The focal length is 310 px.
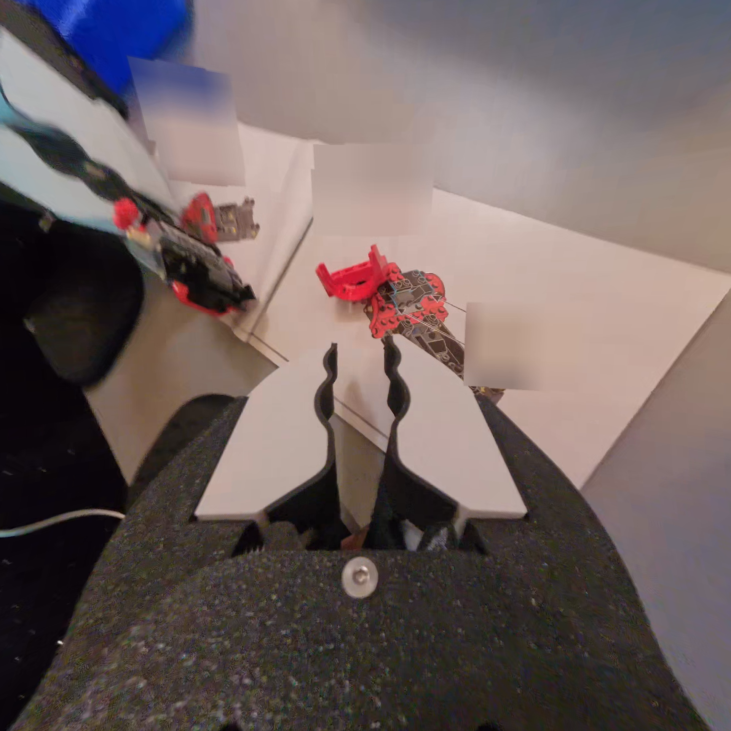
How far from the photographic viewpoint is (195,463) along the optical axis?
73 millimetres

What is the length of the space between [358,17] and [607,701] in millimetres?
310

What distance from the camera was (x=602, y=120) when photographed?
0.132 meters

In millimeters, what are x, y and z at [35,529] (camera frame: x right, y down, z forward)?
(-197, 98, 183)

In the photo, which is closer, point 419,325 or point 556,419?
point 556,419

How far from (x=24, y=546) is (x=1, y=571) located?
14 mm

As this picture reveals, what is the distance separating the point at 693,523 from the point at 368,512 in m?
0.123

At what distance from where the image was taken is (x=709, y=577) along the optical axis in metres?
0.102

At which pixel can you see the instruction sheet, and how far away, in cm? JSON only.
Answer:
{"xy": [554, 276], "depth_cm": 13.2}

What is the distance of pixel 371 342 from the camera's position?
0.164 meters

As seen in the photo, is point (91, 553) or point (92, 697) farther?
point (91, 553)

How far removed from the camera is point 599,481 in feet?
0.384

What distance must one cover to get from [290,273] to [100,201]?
110 millimetres

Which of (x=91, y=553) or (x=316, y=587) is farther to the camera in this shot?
(x=91, y=553)

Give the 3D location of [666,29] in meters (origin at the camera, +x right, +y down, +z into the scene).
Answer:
(0.124, -0.139, 0.127)

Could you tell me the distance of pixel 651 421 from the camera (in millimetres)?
113

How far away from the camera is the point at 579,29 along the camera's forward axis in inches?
5.53

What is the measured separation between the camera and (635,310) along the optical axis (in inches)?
4.69
